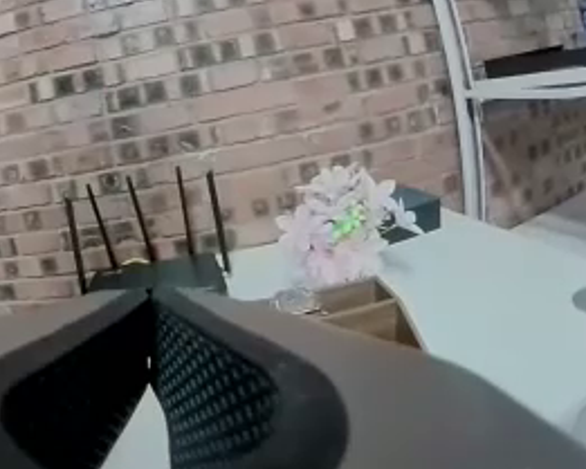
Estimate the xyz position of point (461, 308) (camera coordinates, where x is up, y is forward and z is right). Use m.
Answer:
(-0.108, 0.505, 0.234)

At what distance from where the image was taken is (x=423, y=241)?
2.310 ft

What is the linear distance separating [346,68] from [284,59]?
148 millimetres

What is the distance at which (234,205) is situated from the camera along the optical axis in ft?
2.48

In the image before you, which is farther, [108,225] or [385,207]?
[108,225]

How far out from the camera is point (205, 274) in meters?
0.60

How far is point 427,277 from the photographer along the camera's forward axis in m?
0.59

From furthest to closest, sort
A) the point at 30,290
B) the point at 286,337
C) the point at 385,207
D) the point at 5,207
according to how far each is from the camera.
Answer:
the point at 30,290, the point at 5,207, the point at 385,207, the point at 286,337

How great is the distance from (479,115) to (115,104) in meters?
0.84

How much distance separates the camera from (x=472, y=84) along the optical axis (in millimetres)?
768

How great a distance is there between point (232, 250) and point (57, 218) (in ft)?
1.34

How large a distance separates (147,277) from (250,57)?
1.634 ft

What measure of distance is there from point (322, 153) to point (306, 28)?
28.2 cm

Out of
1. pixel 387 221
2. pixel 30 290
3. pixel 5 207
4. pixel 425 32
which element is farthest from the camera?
pixel 425 32

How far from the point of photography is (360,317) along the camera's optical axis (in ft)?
1.19

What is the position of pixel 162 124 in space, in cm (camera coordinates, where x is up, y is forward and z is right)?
(22.5, 65.2, -26.6)

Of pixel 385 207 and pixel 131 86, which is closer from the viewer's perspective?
pixel 385 207

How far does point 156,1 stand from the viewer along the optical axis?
55.9 centimetres

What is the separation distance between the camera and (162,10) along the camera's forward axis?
1.871 feet

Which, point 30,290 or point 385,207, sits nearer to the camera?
point 385,207

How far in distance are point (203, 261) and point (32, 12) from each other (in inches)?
26.30

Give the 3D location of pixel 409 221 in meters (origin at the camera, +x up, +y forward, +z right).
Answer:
(0.015, 0.524, 0.168)

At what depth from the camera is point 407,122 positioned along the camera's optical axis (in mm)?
815
